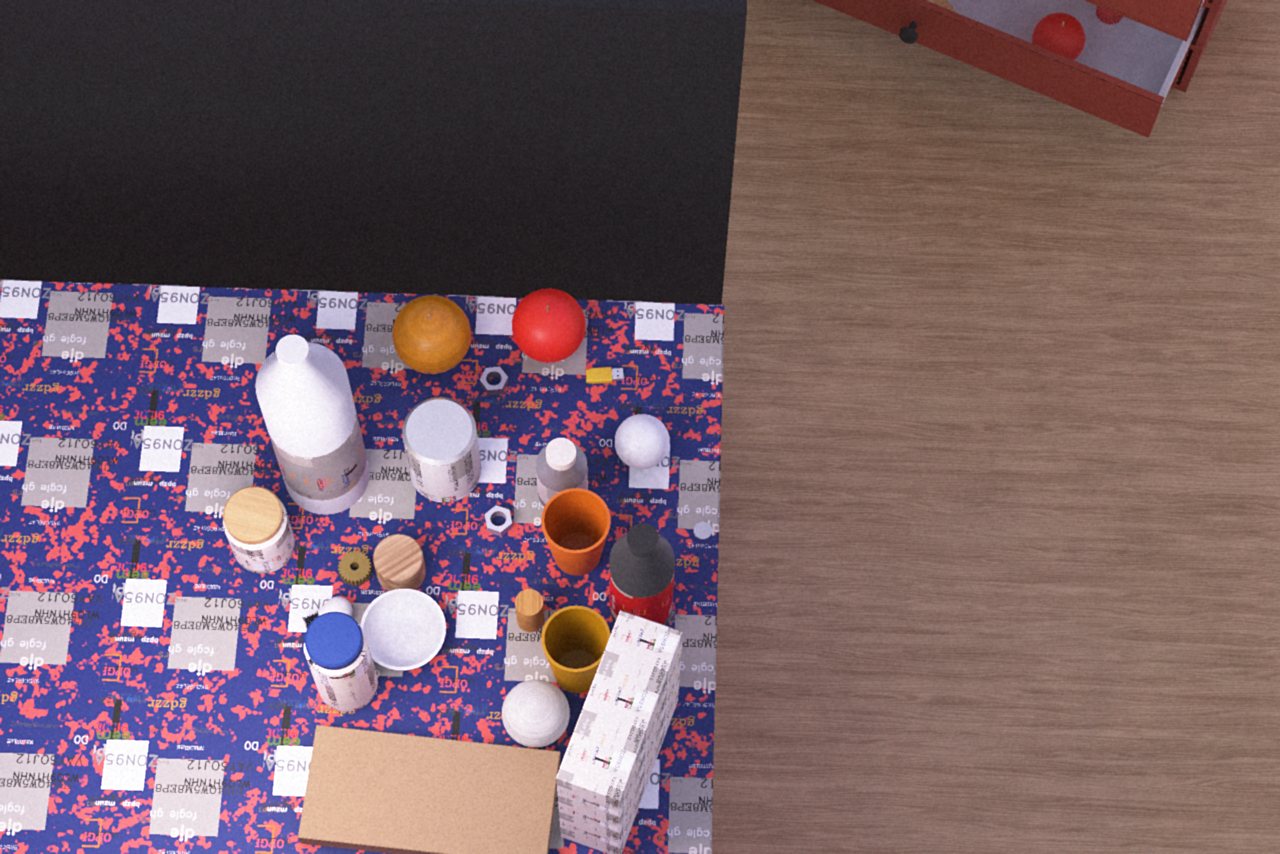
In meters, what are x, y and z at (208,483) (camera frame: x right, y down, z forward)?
(-0.446, 0.058, 2.652)

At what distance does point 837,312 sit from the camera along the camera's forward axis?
11.876 ft

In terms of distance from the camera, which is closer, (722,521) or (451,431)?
(451,431)

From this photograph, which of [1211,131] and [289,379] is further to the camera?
[1211,131]

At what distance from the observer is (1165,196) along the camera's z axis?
3696mm

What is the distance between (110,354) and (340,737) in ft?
1.644

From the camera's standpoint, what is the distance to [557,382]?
2700mm

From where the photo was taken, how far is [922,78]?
377.0 cm

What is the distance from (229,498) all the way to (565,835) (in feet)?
1.544

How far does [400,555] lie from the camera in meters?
2.576

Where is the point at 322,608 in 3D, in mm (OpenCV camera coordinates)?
(-319, 182, 2575)

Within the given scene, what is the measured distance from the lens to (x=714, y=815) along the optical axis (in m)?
3.336

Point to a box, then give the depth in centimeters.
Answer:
(427, 795), 249.9 centimeters

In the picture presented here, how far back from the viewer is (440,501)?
2639mm

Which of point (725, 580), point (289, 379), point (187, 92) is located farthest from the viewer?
point (725, 580)

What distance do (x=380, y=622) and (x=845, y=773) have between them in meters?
0.973

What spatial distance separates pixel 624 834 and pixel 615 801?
0.162m

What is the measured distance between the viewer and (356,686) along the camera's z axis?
8.169ft

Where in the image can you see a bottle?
[560,469]
